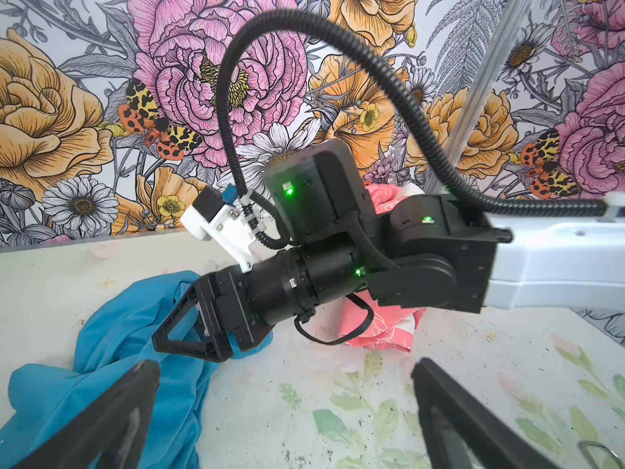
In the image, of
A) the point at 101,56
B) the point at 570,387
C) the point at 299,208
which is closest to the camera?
the point at 299,208

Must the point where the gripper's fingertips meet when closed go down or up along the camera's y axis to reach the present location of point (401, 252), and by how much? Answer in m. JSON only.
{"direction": "up", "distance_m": 0.037}

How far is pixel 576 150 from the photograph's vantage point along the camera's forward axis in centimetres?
65.6

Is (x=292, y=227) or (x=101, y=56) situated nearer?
(x=292, y=227)

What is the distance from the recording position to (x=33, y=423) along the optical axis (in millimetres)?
236

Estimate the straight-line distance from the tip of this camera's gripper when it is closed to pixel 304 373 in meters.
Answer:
0.331

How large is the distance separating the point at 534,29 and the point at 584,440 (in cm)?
79.6

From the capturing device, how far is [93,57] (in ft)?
1.283

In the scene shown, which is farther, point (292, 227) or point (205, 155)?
point (205, 155)

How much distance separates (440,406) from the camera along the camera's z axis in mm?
88

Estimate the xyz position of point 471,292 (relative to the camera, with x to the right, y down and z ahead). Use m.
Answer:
(0.104, 0.035, 0.188)

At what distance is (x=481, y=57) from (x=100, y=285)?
104.2 centimetres

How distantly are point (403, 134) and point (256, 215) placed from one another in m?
0.690

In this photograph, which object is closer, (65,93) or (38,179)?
(65,93)

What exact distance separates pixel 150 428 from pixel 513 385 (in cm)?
51.8

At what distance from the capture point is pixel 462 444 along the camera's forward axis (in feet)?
0.288

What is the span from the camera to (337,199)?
18.7cm

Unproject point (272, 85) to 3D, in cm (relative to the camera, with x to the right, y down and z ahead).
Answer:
(-8.8, -29.6, 54.4)

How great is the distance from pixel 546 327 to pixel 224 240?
2.148ft

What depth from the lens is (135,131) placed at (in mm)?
473

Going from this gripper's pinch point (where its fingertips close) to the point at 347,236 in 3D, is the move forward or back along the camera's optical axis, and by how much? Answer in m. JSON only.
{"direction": "forward", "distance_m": 0.118}

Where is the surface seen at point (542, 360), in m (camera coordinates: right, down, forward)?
(0.393, 0.203, 0.507)

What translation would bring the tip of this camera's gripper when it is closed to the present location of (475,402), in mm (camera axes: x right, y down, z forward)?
(55, -5, -16)

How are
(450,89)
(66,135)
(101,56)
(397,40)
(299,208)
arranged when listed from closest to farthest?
(299,208), (101,56), (66,135), (397,40), (450,89)

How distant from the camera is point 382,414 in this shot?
0.376 metres

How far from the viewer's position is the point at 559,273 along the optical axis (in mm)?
174

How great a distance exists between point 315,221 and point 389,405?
12.56 inches
